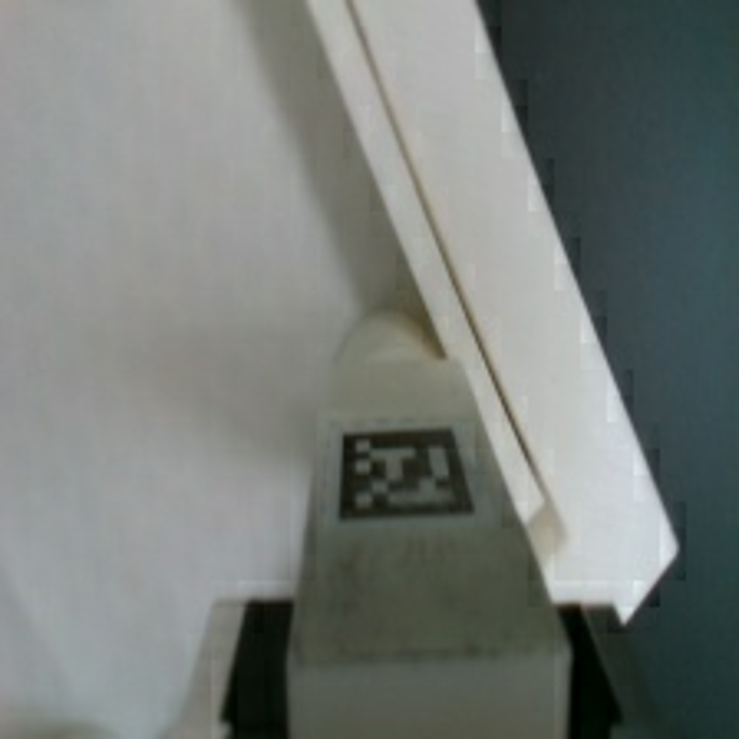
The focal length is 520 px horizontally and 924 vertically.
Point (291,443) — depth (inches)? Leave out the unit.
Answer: 5.8
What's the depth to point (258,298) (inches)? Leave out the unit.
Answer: 5.6
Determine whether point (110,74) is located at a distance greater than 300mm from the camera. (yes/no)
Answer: No
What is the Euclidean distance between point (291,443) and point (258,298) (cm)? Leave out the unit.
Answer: 2.5
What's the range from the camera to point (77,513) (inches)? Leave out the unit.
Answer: 5.8
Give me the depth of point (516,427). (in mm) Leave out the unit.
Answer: 118
